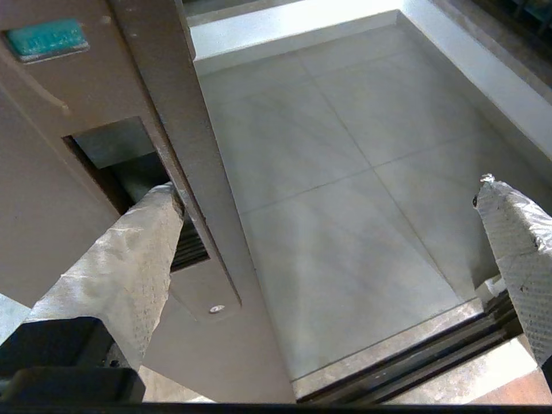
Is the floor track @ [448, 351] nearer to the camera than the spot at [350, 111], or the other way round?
floor track @ [448, 351]
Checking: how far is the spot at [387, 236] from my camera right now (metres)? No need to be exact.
1.36
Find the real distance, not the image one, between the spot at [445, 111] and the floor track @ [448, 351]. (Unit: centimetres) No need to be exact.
105
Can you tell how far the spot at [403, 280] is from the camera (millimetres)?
1270
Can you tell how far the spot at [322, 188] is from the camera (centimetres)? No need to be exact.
148
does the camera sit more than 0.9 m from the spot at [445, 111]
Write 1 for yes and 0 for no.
1
